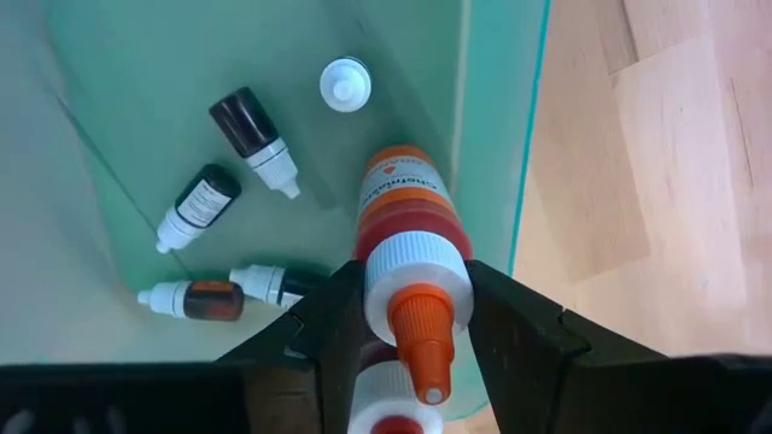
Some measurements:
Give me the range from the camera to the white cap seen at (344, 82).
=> Looks like 0.136 m.
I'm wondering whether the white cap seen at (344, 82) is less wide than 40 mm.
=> Yep
